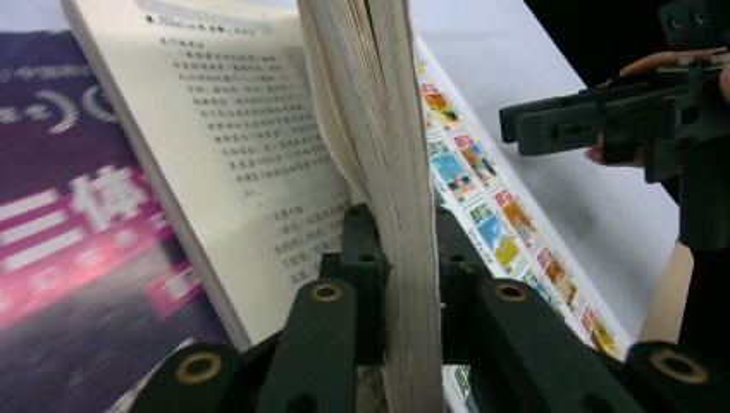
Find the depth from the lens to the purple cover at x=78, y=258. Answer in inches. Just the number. 3.7
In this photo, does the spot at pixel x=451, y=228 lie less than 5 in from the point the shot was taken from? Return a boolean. True
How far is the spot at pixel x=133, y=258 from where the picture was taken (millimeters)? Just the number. 101
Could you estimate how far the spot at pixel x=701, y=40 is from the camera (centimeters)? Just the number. 21.5
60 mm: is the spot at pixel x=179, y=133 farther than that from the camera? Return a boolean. True
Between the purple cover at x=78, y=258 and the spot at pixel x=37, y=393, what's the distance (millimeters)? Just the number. 30
